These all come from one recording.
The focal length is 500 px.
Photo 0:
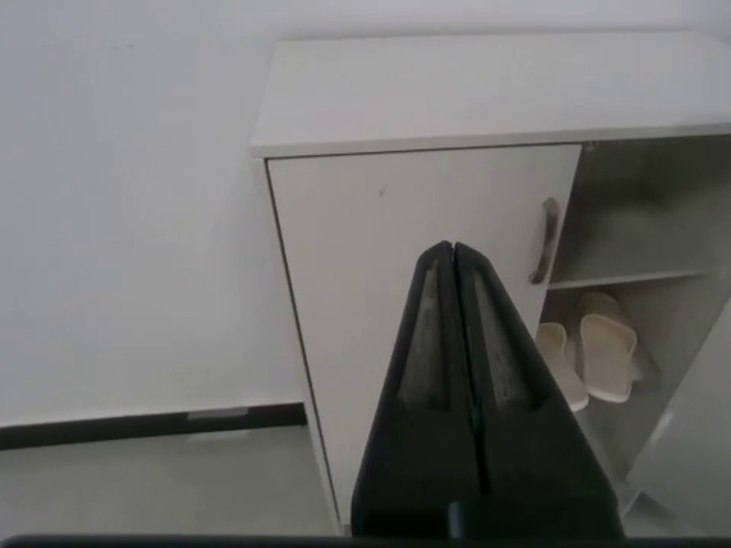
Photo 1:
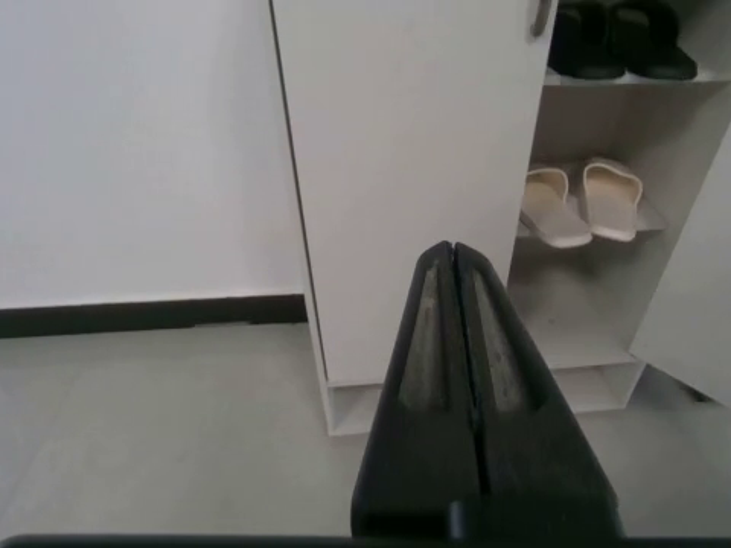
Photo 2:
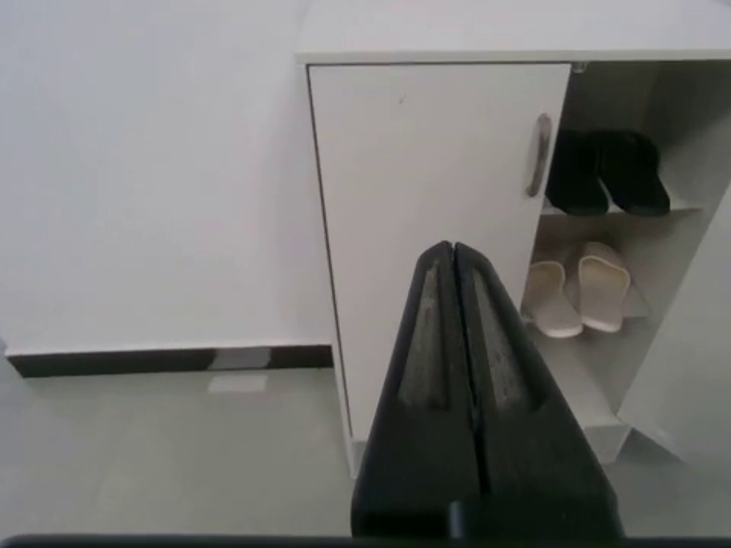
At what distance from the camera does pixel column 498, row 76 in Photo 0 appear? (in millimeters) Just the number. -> 456
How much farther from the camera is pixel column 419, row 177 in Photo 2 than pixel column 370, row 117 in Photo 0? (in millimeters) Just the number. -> 129
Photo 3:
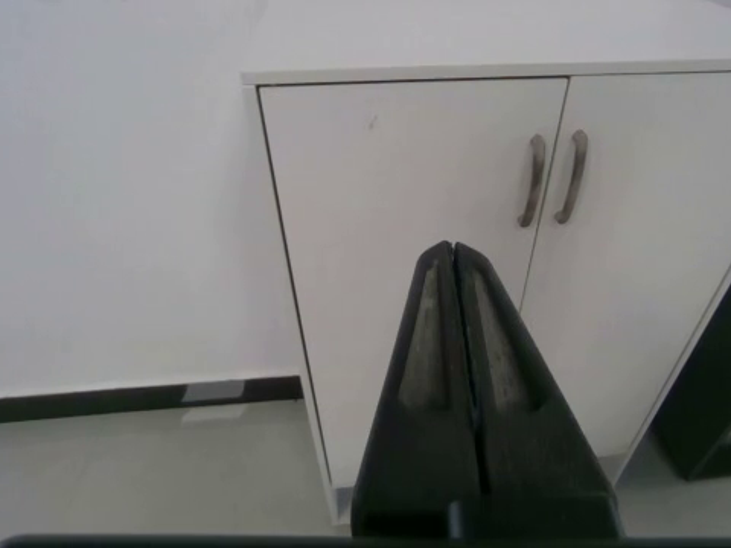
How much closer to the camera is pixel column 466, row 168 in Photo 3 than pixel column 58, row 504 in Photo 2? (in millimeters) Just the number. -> 465
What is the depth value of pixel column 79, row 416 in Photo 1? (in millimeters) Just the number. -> 835
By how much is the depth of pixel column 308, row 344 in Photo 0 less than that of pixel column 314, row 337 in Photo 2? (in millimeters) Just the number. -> 540
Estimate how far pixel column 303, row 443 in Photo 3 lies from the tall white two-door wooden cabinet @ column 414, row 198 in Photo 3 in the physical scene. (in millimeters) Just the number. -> 643
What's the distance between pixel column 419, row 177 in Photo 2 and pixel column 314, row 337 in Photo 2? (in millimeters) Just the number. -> 594
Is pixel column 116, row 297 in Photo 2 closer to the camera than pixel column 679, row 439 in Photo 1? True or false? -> false
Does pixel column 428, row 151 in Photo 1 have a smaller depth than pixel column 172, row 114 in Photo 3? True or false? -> true
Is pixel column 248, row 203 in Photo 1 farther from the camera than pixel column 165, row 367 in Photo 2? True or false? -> false
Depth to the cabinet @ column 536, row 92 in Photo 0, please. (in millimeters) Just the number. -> 427
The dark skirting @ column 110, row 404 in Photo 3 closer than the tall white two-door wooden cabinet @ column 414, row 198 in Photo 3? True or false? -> false
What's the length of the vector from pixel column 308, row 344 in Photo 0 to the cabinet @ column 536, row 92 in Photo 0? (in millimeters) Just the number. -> 323
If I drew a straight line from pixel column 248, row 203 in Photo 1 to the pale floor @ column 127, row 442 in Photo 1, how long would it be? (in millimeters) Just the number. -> 419
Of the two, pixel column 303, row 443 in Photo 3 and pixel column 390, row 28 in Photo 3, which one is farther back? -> pixel column 303, row 443 in Photo 3
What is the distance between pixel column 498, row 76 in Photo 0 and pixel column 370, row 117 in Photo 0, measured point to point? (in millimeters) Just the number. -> 145
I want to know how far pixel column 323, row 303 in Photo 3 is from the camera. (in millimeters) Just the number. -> 531
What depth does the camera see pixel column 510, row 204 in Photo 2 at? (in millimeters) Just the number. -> 553
